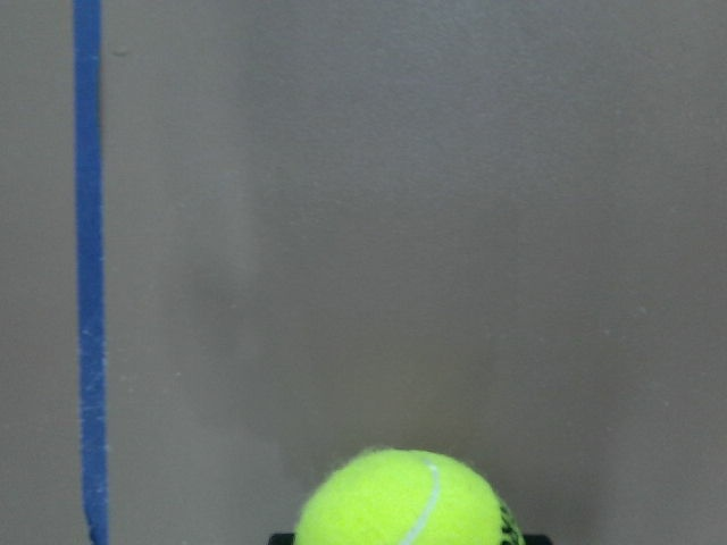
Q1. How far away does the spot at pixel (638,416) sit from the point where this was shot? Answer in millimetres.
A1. 178 mm

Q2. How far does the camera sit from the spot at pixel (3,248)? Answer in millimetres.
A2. 192 mm

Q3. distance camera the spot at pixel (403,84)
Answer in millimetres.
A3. 174 mm

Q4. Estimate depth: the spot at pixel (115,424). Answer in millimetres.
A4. 195 mm

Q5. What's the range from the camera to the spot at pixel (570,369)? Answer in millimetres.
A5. 178 mm

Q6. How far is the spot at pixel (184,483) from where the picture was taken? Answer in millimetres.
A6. 195 mm

